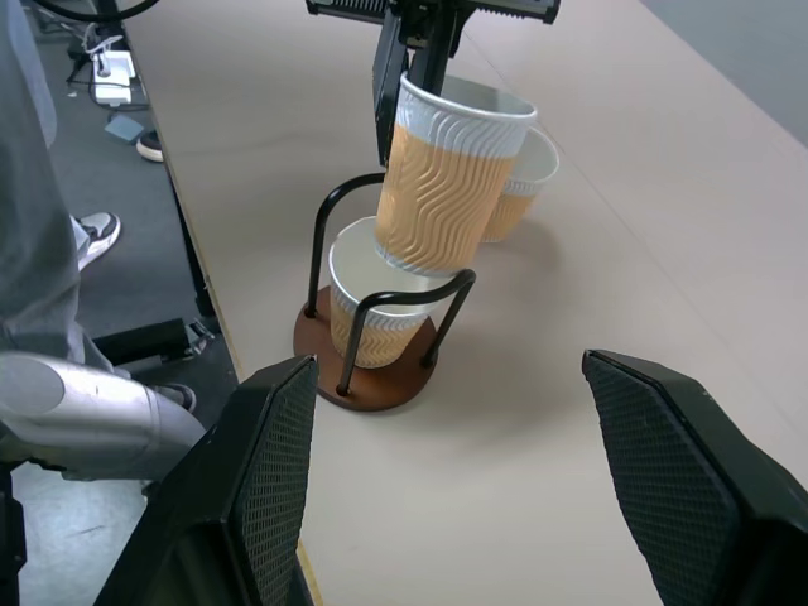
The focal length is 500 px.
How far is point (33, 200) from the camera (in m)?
0.586
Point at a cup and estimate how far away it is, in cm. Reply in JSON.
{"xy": [458, 139], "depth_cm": 20.3}
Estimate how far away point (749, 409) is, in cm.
40.6
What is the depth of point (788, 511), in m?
0.058
